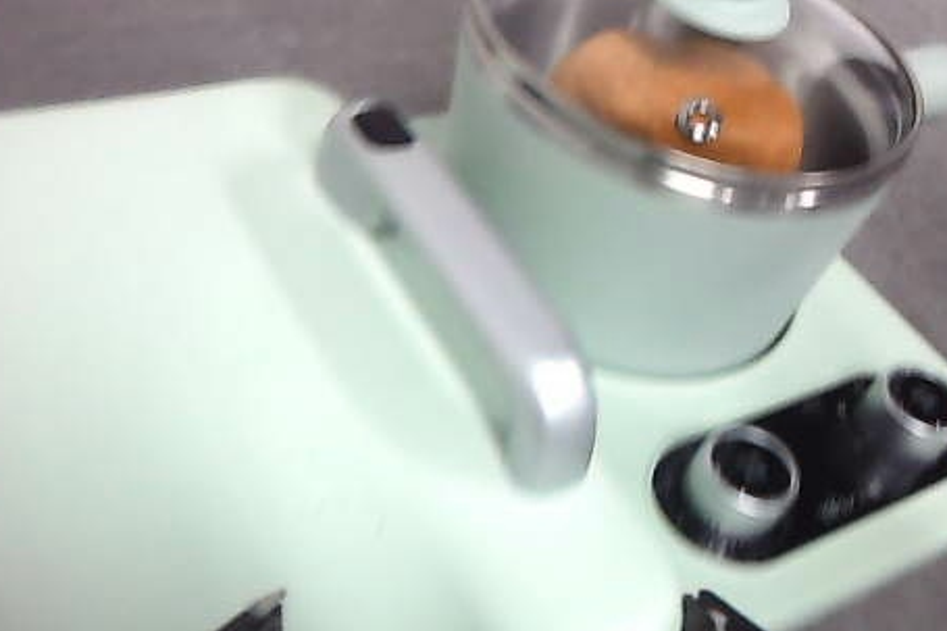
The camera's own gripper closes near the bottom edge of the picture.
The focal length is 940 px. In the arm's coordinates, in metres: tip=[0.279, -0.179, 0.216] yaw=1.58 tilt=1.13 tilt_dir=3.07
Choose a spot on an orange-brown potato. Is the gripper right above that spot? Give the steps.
Orange-brown potato: at (677, 101)
Going straight down, the gripper lands: below the image
Offset right in the image ≈ 0.070 m
Offset up in the image ≈ 0.220 m
Image right, in the arm's axes = (cos(yaw), sin(yaw)) = (cos(1.58), sin(1.58)) = (-0.009, 1.000)
Image up, in the arm's axes = (-sin(yaw), cos(yaw)) = (-1.000, -0.009)
Move = offset right × image right + offset up × image up = 0.070 × (-0.009, 1.000) + 0.220 × (-1.000, -0.009) = (-0.221, 0.068) m
New position = tip + move = (0.279, -0.179) + (-0.221, 0.068) = (0.058, -0.111) m
Distance to move = √((-0.221)² + 0.068²) = 0.231 m
Lined up (within 0.02 m)? 0.231 ≥ 0.02, so no
